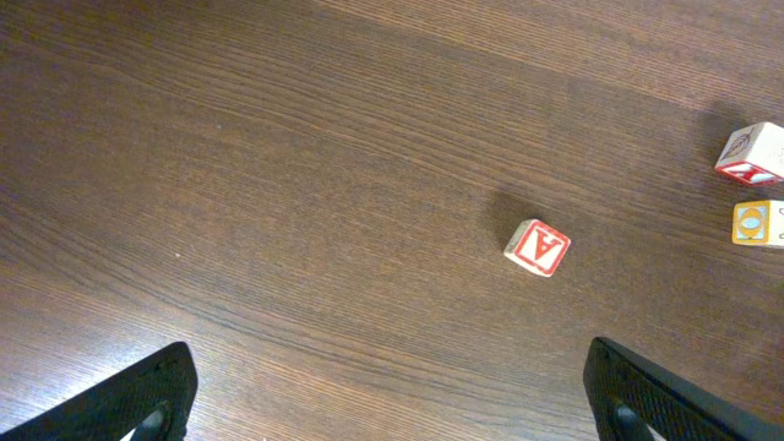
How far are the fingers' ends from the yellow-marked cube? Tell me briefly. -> Something like 310 mm.
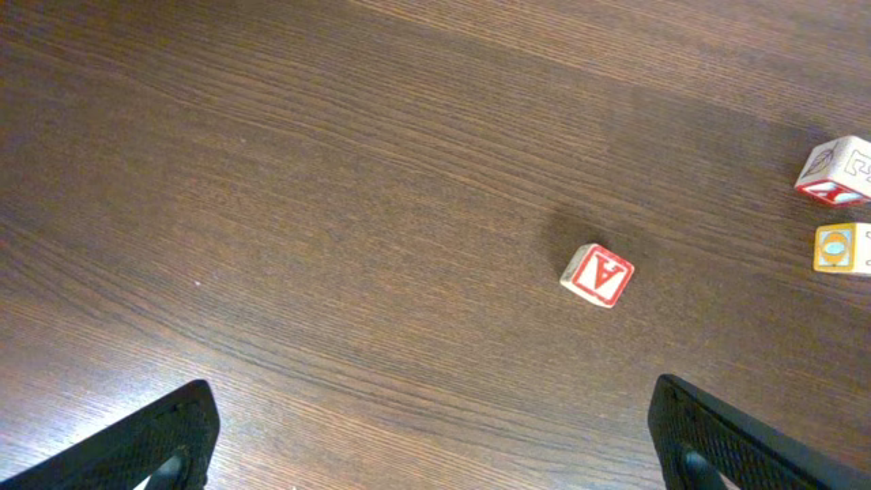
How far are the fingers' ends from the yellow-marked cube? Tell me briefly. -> Something like 310 mm.
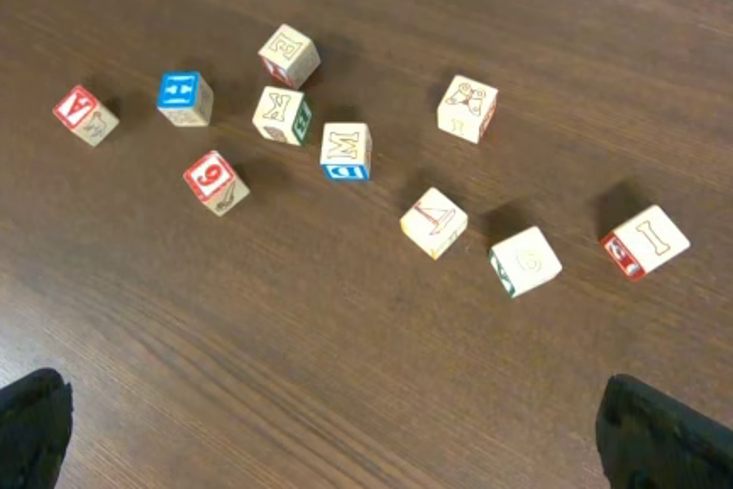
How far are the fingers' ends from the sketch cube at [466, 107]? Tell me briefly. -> Something like 301 mm.
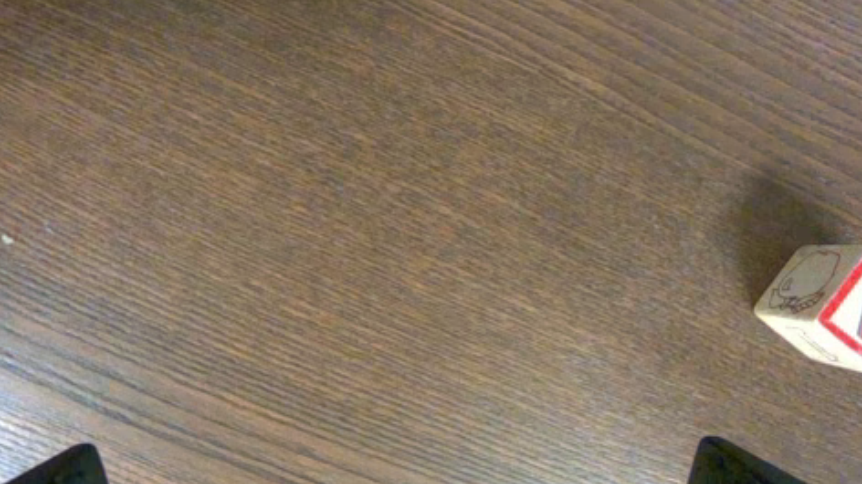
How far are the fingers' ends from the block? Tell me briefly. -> Something like 159 mm.
